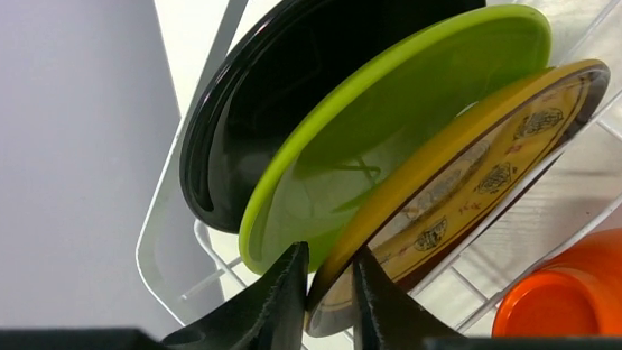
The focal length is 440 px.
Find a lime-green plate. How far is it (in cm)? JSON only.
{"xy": [409, 91], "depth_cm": 15.1}
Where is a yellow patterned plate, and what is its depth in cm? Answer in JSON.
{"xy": [425, 209], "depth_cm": 17.8}
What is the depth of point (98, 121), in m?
0.334
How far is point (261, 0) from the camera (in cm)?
27.8
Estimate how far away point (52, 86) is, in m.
0.305
